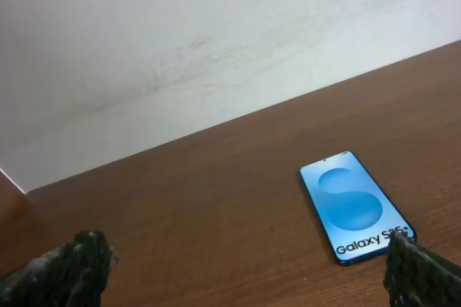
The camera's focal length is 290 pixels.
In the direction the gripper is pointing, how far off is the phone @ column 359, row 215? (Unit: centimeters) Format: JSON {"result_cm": 16.7}
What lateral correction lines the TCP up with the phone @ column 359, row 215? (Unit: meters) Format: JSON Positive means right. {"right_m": 0.109}
